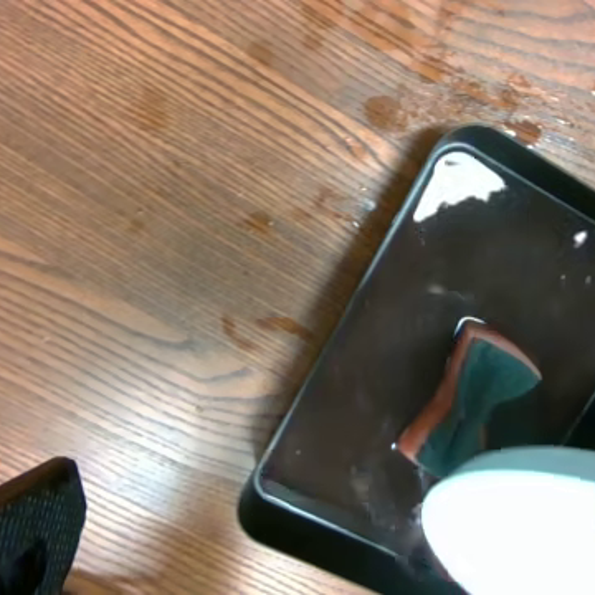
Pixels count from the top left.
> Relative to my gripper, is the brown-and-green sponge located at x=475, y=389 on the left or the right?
Should be right.
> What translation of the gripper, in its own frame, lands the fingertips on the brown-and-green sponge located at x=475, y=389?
Measured from the fingertips in the gripper's own frame, the brown-and-green sponge located at x=475, y=389 lies 8.1 cm to the right, 12.4 cm down and 20.2 cm forward.
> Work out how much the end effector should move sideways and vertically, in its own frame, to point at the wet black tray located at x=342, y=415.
The sideways and vertical offset from the gripper's axis to the wet black tray located at x=342, y=415 is 0.1 cm to the left and 14.5 cm down.
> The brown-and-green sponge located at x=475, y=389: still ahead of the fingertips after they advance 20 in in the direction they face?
No.
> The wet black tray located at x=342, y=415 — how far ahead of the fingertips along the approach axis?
The wet black tray located at x=342, y=415 is 20.4 cm ahead.
